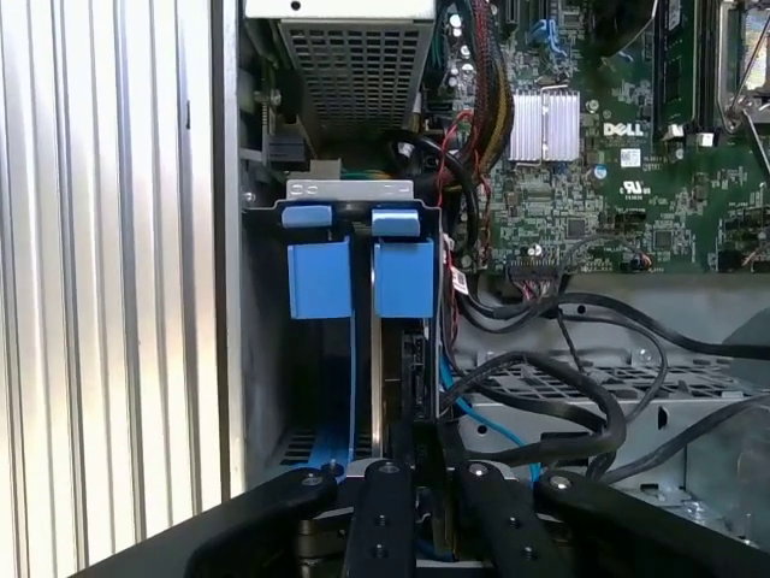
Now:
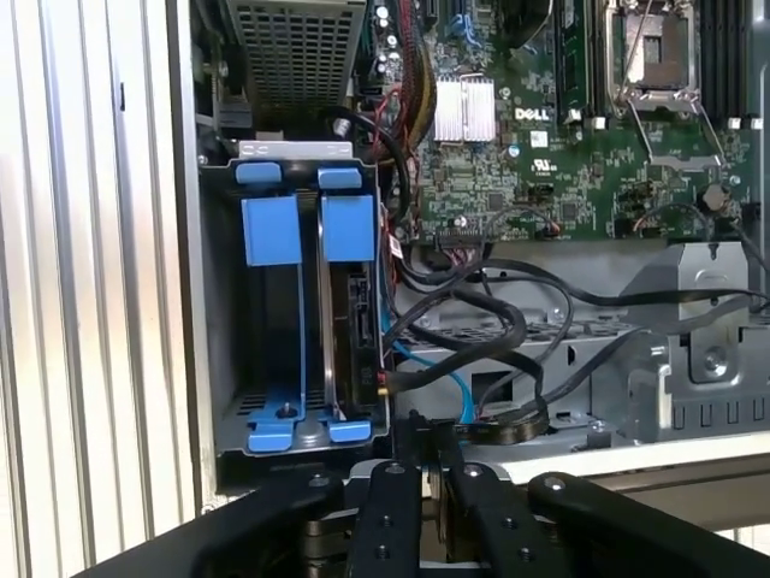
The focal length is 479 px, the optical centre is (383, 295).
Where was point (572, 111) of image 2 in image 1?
[672, 126]
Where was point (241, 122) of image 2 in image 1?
[292, 155]
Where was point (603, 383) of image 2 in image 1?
[703, 455]
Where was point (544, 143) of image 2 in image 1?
[636, 163]
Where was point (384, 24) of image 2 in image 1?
[457, 34]
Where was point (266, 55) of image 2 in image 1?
[324, 78]
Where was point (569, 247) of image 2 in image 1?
[661, 280]
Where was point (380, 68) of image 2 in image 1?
[451, 81]
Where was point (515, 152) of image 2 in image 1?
[602, 173]
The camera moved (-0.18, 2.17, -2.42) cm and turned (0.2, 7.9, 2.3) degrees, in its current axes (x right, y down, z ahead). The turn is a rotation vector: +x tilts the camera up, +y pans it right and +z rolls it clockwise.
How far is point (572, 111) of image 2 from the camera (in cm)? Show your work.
In image 1: (672, 126)
Lens distortion: small
Without the rotation = (672, 126) rotated by (-0.2, -7.9, -2.3) degrees = (582, 130)
Disparity in y = 130 - 111 = 19 px
Pixels from centre = 130 - 295 = -165 px
Depth = (focal length · move down - pixels from centre · move ahead) / disparity = (479 · 2.17 - (-165) · (-2.42)) / 19 = (1039.43 - 399.3) / 19 = 640.13 / 19 = 33.7 cm
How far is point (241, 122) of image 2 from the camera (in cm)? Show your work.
In image 1: (292, 155)
Lens distortion: small
Without the rotation = (292, 155) rotated by (-0.2, -7.9, -2.3) degrees = (216, 157)
Disparity in y = 157 - 122 = 35 px
Pixels from centre = 157 - 295 = -138 px
Depth = (focal length · move down - pixels from centre · move ahead) / disparity = (479 · 2.17 - (-138) · (-2.42)) / 35 = (1039.43 - 333.96) / 35 = 705.47 / 35 = 20.2 cm
